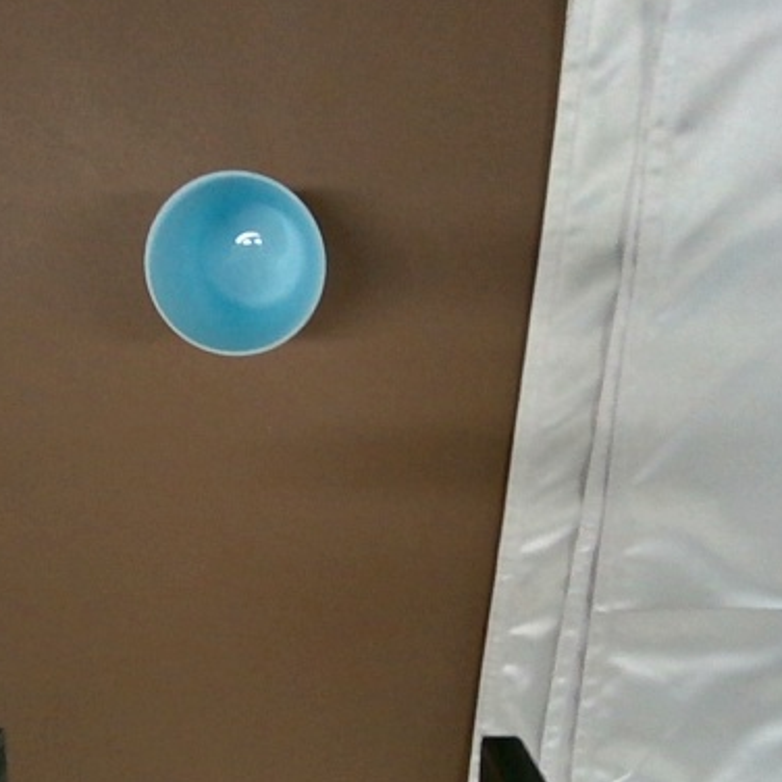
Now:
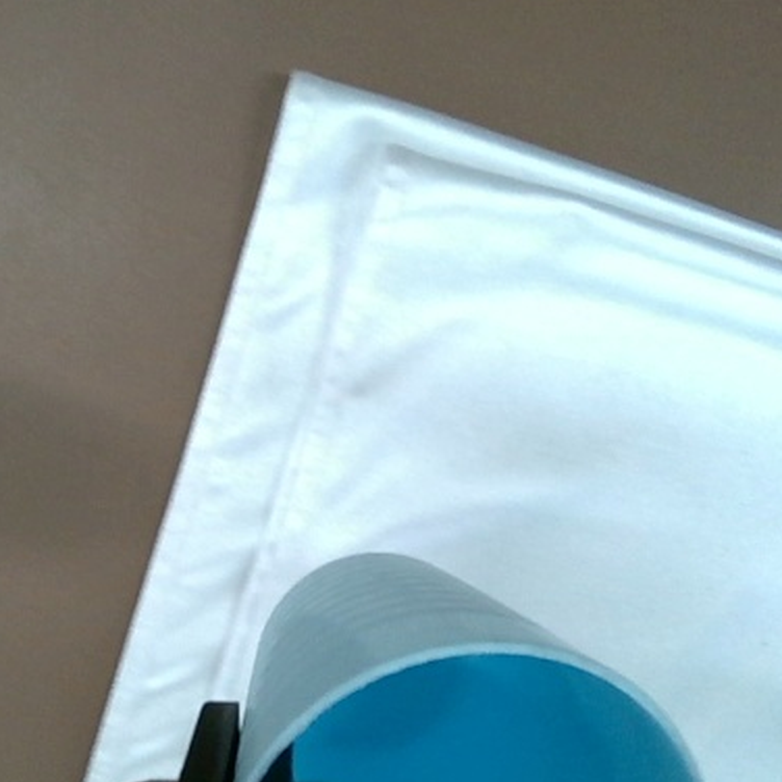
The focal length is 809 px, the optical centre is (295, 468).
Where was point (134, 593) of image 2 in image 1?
[519, 350]
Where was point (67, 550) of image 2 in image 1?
[461, 325]
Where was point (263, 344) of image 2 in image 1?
[594, 108]
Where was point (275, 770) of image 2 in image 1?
on the gripper
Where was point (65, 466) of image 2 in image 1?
[448, 256]
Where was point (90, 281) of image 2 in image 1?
[442, 96]
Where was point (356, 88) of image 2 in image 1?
out of view
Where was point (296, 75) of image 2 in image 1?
out of view
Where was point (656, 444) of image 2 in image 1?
out of view
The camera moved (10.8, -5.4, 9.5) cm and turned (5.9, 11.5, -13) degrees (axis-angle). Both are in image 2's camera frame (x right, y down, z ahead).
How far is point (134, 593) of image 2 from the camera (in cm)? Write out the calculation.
In image 1: (519, 350)
Lens distortion: small
Without the rotation = (519, 350) rotated by (-5.9, -11.5, 13) degrees = (362, 469)
Disparity in x = 362 − 134 = 228 px
Pixels from centre = 362 − 295 = 67 px
Depth = (focal length × move right − pixels from centre × move ahead) / disparity = (809 × 10.8 − 67 × 9.5) / 228 = (8737.2 − 636.5) / 228 = 8100.7 / 228 = 35.5 cm
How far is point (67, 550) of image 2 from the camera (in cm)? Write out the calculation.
In image 1: (461, 325)
Lens distortion: small
Without the rotation = (461, 325) rotated by (-5.9, -11.5, 13) degrees = (314, 433)
Disparity in x = 314 − 67 = 247 px
Pixels from centre = 314 − 295 = 19 px
Depth = (focal length × move right − pixels from centre × move ahead) / disparity = (809 × 10.8 − 19 × 9.5) / 247 = (8737.2 − 180.5) / 247 = 8556.7 / 247 = 34.6 cm
